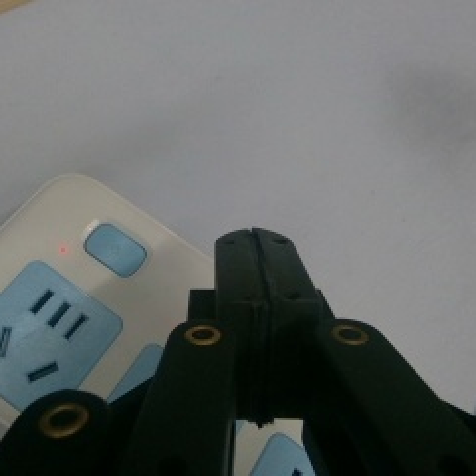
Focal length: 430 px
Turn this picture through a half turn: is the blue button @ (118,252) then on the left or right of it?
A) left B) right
B
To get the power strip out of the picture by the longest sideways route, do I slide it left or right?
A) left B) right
B
